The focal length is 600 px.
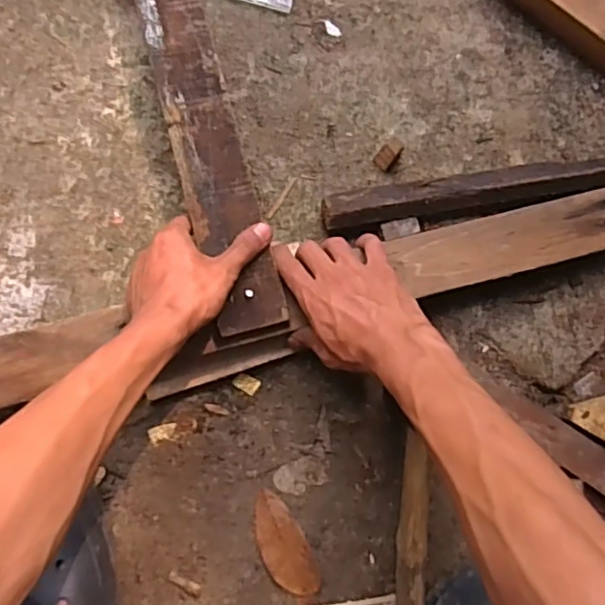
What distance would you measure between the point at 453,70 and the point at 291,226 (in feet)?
0.786

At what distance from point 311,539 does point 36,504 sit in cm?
33.1

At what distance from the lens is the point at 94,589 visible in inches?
20.14

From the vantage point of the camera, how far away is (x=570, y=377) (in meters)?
0.606

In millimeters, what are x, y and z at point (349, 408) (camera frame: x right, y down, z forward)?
(47, 102, 589)

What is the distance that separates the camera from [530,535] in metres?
0.303

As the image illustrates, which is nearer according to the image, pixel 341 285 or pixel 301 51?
pixel 341 285

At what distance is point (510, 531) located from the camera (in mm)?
311

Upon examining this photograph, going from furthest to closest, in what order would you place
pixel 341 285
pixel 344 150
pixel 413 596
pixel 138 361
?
pixel 344 150 → pixel 413 596 → pixel 341 285 → pixel 138 361

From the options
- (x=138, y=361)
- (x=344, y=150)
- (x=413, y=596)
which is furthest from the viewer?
(x=344, y=150)

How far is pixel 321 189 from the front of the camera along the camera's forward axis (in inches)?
23.59

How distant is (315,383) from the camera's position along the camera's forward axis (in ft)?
1.920

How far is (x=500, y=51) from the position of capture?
61.2 cm

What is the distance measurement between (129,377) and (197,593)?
0.958 feet

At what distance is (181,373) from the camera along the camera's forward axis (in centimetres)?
56.4

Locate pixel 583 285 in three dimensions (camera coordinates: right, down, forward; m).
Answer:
(0.293, -0.019, 0.609)

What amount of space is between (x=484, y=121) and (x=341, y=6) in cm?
19.3

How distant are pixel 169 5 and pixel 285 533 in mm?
500

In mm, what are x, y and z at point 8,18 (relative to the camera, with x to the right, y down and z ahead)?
(-292, -283, 589)

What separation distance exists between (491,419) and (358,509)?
26.6 centimetres

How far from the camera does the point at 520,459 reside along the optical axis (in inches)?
13.47

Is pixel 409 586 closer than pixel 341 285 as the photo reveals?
No
